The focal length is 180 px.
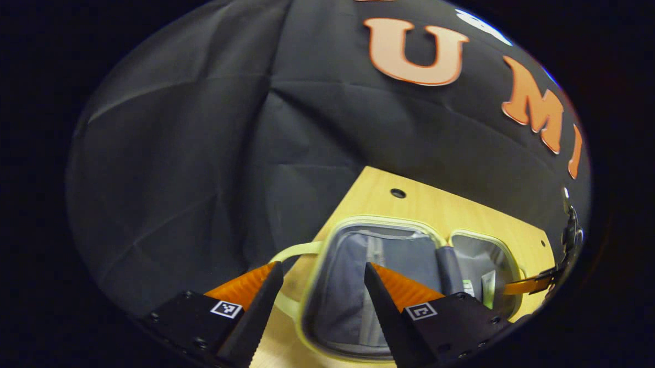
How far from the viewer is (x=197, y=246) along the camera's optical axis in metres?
0.467

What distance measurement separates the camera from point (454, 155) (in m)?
0.530

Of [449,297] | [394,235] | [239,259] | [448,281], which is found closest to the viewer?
[449,297]

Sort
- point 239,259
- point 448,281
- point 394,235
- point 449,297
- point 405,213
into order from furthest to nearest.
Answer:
point 239,259 > point 405,213 > point 394,235 > point 448,281 > point 449,297

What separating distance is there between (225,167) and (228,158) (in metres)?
0.037

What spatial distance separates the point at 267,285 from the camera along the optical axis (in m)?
0.095

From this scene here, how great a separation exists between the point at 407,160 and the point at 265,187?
60.1cm

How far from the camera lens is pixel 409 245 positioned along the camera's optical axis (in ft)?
1.072

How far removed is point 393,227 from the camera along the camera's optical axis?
363 mm

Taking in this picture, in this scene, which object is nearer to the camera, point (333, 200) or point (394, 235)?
point (394, 235)

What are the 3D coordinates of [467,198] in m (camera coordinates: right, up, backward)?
(0.602, -0.062, -0.580)

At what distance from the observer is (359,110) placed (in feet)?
1.909

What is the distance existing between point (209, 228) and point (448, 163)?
3.077 ft

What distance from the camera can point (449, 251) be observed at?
0.890 feet

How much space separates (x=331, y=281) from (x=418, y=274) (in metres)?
0.165

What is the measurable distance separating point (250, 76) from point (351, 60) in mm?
348

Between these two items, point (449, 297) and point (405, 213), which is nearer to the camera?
point (449, 297)

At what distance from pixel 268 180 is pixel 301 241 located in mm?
386

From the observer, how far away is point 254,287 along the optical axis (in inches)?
3.52

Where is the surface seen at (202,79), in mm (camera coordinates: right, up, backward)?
(-416, 405, -372)

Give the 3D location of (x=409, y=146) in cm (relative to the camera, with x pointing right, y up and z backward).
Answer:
(30.2, 16.0, -59.1)

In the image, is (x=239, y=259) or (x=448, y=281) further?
(x=239, y=259)

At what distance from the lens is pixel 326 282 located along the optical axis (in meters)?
0.231
